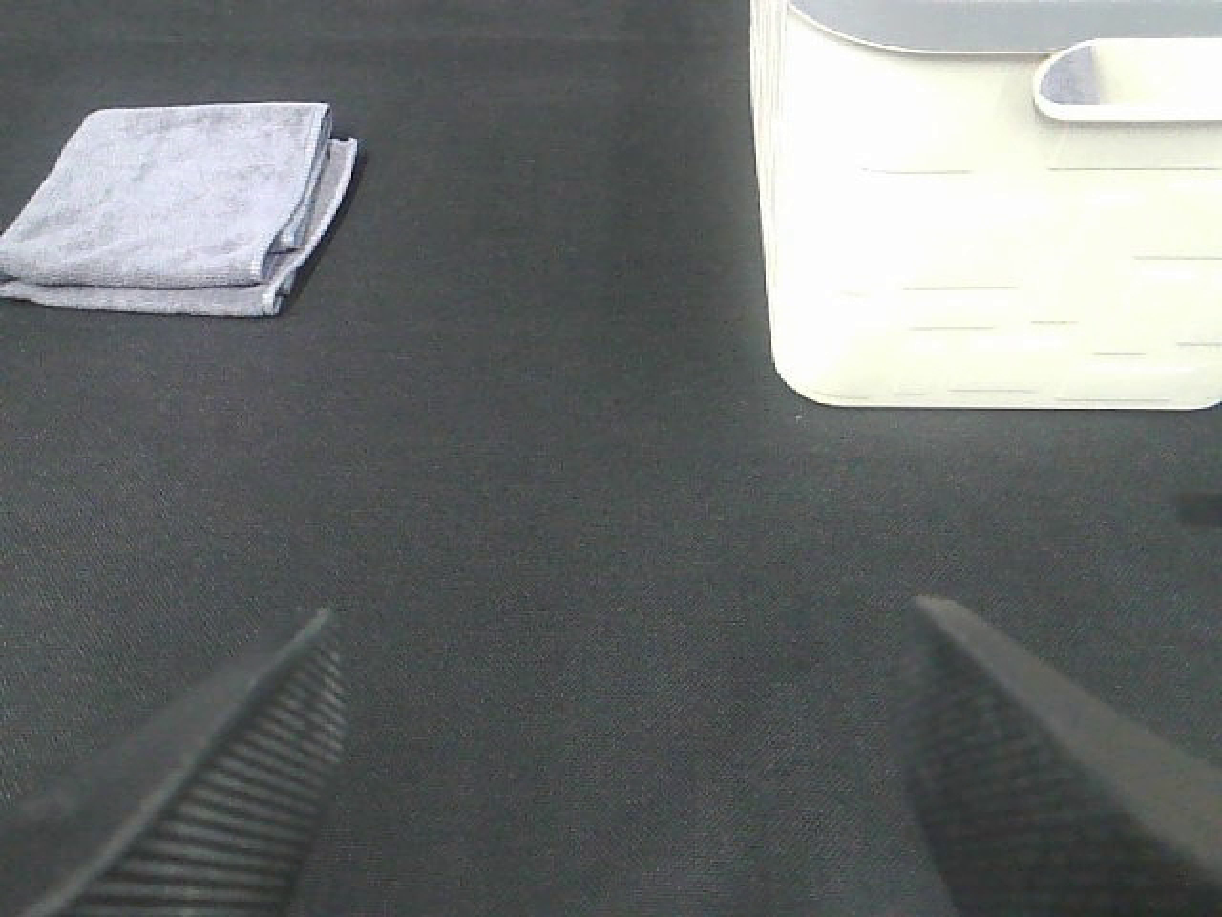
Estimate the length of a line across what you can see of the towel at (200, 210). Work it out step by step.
Physical span: about 17.3 cm
Edge pixels: (23, 210), (335, 210)
Span in pixels = 335 - 23 = 312 px
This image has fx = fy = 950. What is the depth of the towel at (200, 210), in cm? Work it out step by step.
Distance = focal length * physical span / span in pixels = 950 * 17.3 / 312 = 52.7 cm
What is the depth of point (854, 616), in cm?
39.2
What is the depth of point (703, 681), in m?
0.38
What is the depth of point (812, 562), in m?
0.41
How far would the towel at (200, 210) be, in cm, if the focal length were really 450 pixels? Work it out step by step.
Distance = focal length * physical span / span in pixels = 450 * 17.3 / 312 = 25.0 cm
